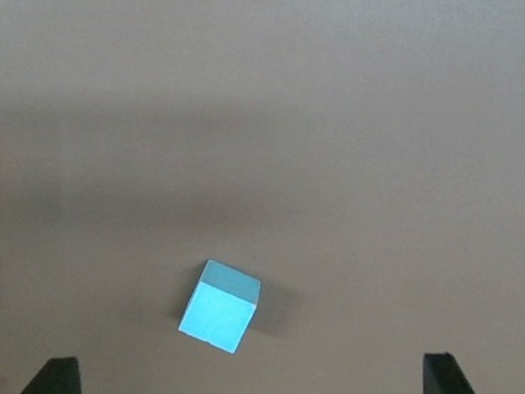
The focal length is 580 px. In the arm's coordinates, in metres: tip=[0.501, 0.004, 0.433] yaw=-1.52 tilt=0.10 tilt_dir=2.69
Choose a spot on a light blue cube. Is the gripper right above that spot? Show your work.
Light blue cube: at (223, 303)
Spot straight below the gripper: (297, 124)
Gap right in the picture ≈ -0.073 m
Gap up in the picture ≈ -0.169 m
Picture right, in the arm's axes = (cos(yaw), sin(yaw)) = (cos(-1.52), sin(-1.52)) = (0.051, -0.999)
Picture up, in the arm's axes = (-sin(yaw), cos(yaw)) = (0.999, 0.051)
Move = gap right × picture right + gap up × picture up = -0.073 × (0.051, -0.999) + (-0.169) × (0.999, 0.051) = (-0.173, 0.064) m
New position = tip + move = (0.501, 0.004) + (-0.173, 0.064) = (0.328, 0.068) m
Length of the move = √((-0.173)² + 0.064²) = 0.184 m
Lined up (within 0.02 m)? 0.184 ≥ 0.02, so no
